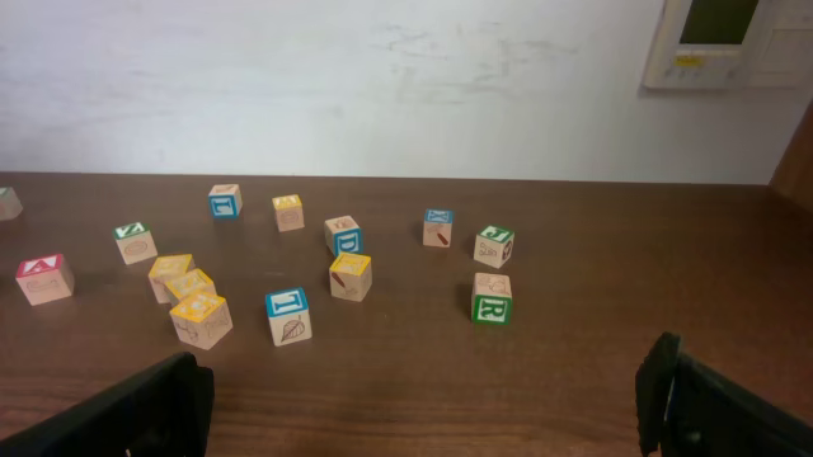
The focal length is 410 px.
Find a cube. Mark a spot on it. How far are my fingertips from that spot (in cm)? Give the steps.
Where the fingertips would meet: pixel (401, 378), depth ≈ 9.5 cm
Cube: pixel (286, 304), depth ≈ 32.4 cm
Ahead = object depth - fingertip depth = 32.4 - 9.5 = 22.9 cm
Right of the fingertips ≈ -9.1 cm
Down from the fingertips ≈ 2.6 cm
Distance = √(ahead² + right² + down²) = √(22.9² + (-9.1)² + 2.6²) = 24.8 cm
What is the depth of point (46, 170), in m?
0.624
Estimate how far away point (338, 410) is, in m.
0.278
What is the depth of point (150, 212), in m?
0.521
